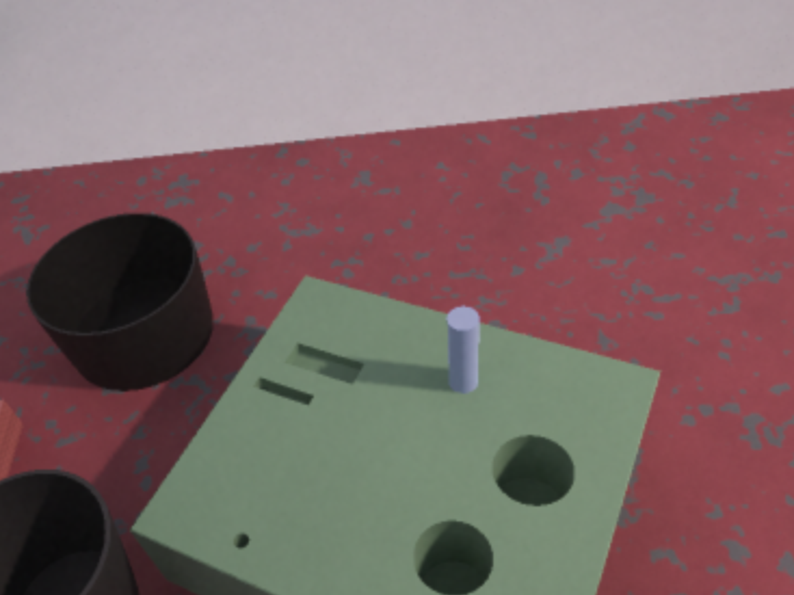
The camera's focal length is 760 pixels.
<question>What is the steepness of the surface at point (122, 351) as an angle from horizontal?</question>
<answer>86°.</answer>
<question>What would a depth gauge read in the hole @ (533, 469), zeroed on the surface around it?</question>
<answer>0.028 metres.</answer>
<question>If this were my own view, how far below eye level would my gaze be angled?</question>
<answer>47°.</answer>
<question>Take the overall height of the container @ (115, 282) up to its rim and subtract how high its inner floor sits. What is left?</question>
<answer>0.039 metres.</answer>
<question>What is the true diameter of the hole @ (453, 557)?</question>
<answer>0.023 metres.</answer>
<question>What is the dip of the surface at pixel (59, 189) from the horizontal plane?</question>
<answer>0°.</answer>
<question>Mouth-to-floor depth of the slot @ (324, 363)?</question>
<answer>0.005 metres.</answer>
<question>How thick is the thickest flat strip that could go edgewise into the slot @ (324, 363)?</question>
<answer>0.010 metres.</answer>
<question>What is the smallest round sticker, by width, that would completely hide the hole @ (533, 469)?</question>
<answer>0.025 metres.</answer>
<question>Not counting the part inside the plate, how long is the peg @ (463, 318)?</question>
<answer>0.033 metres.</answer>
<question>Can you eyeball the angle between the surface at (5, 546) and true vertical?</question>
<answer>9°.</answer>
